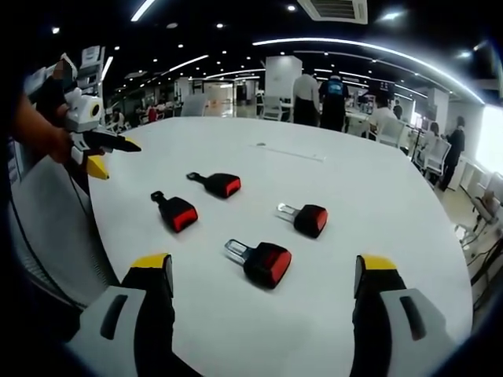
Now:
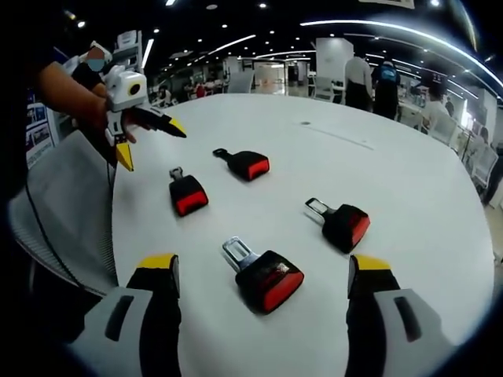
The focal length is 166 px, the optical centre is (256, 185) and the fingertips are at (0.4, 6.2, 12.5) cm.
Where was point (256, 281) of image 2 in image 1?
[261, 263]
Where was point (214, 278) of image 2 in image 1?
[220, 272]
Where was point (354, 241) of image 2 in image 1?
[319, 228]
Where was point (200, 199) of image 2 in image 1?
[192, 216]
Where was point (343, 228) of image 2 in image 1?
[309, 220]
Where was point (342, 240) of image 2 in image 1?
[310, 230]
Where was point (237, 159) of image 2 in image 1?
[212, 180]
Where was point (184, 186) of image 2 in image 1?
[174, 206]
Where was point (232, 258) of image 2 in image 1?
[235, 253]
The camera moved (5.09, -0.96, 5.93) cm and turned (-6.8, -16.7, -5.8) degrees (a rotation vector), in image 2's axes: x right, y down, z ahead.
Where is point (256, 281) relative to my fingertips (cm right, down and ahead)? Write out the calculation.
Same point in image 1: (261, 263)
Lens distortion: large, but it mostly cancels out here
Without the rotation = (261, 263) rotated by (6.8, 16.7, 5.8) degrees = (303, 245)
Disparity in x = 303 − 256 = 47 px
Pixels from centre = 303 − 256 = 47 px
Depth = (focal length × move right − pixels from centre × move ahead) / disparity = (166 × 5.09 − 47 × 5.93) / 47 = (844.94 − 278.71) / 47 = 566.23 / 47 = 12.0 cm
Right of the camera ≈ 0.0 cm
Down from the camera ≈ 7.9 cm
Offset = (right, down, depth) − fingertips = (0.0, 7.9, 12.0) − (0.4, 6.2, 12.5) = (-0.4, 1.7, -0.5) cm
Would closing now pinch that exact spot? maybe
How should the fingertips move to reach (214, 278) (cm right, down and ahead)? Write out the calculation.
Same point in image 1: (220, 272)
Lens distortion: large, but it mostly cancels out here
Without the rotation = (220, 272) rotated by (6.8, 16.7, 5.8) degrees = (263, 245)
Disparity in x = 263 − 214 = 49 px
Pixels from centre = 263 − 256 = 7 px
Depth = (focal length × move right − pixels from centre × move ahead) / disparity = (166 × 5.09 − 7 × 5.93) / 49 = (844.94 − 41.51) / 49 = 803.43 / 49 = 16.4 cm
Right of the camera ≈ -4.9 cm
Down from the camera ≈ 10.7 cm
Offset = (right, down, depth) − fingertips = (-4.9, 10.7, 16.4) − (0.4, 6.2, 12.5) = (-5.3, 4.5, 3.9) cm
Would closing now pinch that exact spot? no
